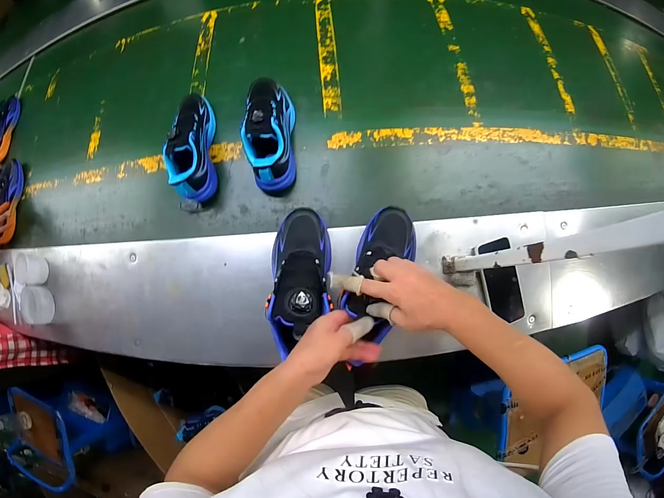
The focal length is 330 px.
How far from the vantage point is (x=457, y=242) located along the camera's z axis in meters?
0.555

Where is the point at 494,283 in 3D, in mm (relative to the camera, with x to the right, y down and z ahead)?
(292, 67, 530)

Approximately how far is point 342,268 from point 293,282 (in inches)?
5.22

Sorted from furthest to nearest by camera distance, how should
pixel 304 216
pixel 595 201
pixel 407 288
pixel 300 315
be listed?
pixel 595 201
pixel 304 216
pixel 300 315
pixel 407 288

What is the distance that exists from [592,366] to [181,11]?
60.36 inches

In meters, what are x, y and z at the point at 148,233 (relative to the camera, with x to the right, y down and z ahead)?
(-0.379, -0.026, 0.594)

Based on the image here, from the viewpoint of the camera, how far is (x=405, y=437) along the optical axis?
0.308 meters

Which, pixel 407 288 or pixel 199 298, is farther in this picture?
pixel 199 298

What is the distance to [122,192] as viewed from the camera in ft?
1.977

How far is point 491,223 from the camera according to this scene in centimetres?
55.3

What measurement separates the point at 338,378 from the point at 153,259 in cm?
41.6

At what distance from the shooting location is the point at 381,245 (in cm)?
48.4

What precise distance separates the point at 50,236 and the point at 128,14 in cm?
68.2

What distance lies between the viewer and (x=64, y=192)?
60.7 centimetres

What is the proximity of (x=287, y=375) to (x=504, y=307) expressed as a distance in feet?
1.341

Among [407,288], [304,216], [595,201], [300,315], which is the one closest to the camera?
[407,288]

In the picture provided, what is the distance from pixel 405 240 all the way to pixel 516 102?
1.480ft

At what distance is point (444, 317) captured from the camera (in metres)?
0.350

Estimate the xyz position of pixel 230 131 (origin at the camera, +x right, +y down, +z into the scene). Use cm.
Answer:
(-20.7, -23.8, 61.1)

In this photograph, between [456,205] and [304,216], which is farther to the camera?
[456,205]

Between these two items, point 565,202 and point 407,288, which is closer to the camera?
point 407,288

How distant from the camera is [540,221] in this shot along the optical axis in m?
0.546

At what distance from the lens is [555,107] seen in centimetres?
59.4
